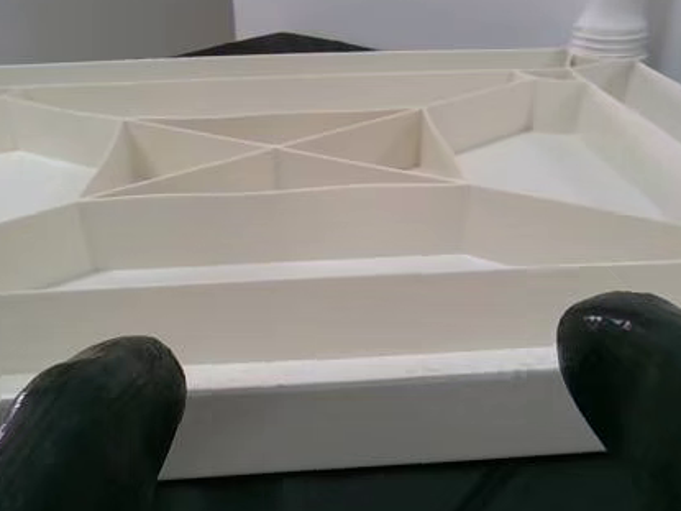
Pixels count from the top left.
Please tell me the depth of the point at x=363, y=186 as seen from the camera. 24.1 cm.
Which is closer to where the photo was taken from, the point at x=374, y=163 or the point at x=622, y=22? The point at x=374, y=163.
Not the pixel distance, the real one: how far is the point at x=374, y=163 from the point at x=542, y=156? 9.2 cm.
How much distance separates the camera from the point at x=542, y=156? 34.8 cm.
